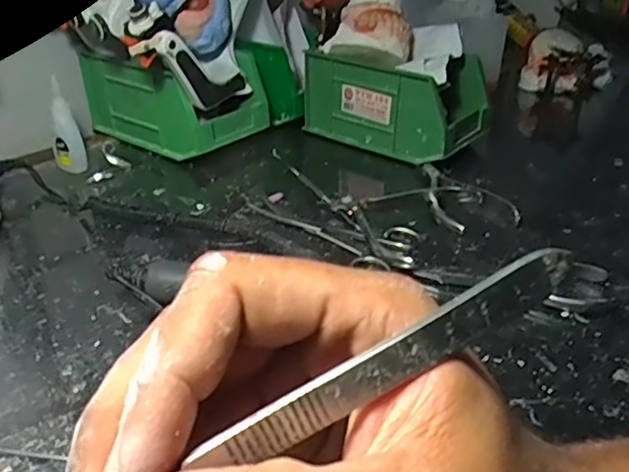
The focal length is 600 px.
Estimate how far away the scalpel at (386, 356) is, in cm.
13.0
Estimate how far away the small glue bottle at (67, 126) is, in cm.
53.4
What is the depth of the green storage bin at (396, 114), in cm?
61.5
